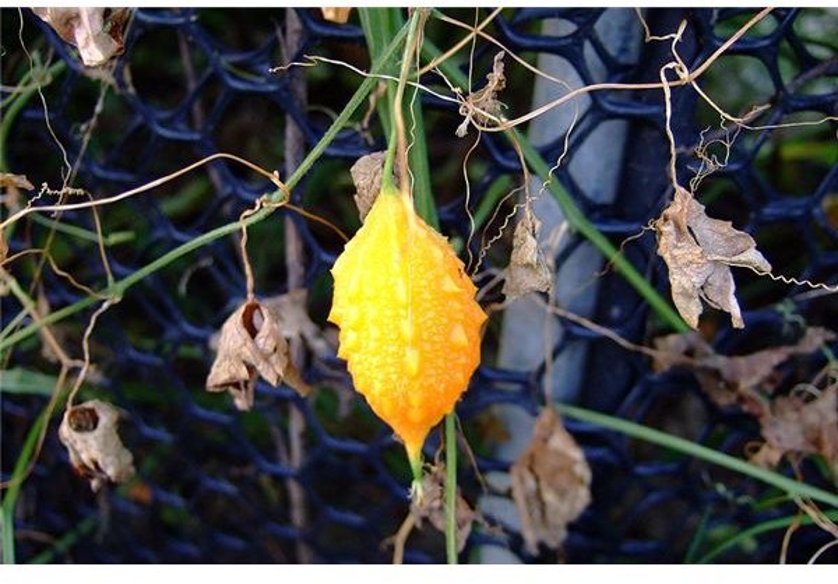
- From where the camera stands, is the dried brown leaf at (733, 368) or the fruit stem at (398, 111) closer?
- The fruit stem
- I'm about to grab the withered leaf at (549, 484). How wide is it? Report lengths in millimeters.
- 27 millimeters
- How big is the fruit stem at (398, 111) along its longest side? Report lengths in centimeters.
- 4.8 centimeters
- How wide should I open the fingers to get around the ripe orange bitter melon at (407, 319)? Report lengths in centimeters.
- 3.9 centimeters
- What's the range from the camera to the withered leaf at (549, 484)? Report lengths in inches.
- 23.0 inches
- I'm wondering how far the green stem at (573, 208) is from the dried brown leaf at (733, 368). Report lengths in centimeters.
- 8.3 centimeters
